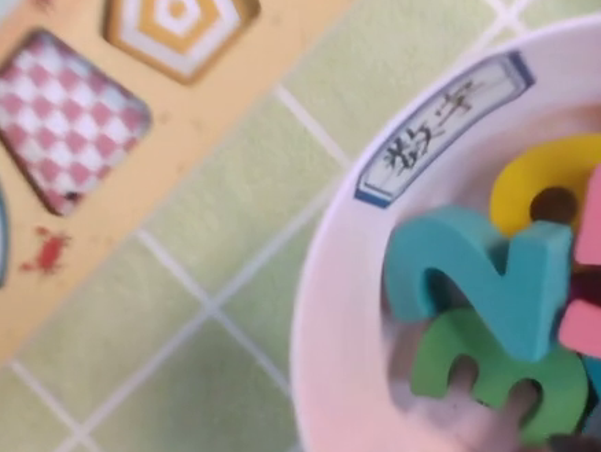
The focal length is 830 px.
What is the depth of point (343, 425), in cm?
17.1
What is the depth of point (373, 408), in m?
0.18
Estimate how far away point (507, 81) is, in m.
0.15
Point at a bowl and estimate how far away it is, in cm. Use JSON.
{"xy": [328, 345], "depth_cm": 17.0}
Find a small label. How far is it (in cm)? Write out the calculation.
Pixel: (443, 125)
Edges: (355, 197), (520, 57)
Size in pixels = √((520 - 355)² + (197 - 57)²) = 216 px
Real size ≈ 3.9 cm
Distance = focal length · real size / size in pixels = 830 · 3.9 / 216 = 15.0 cm
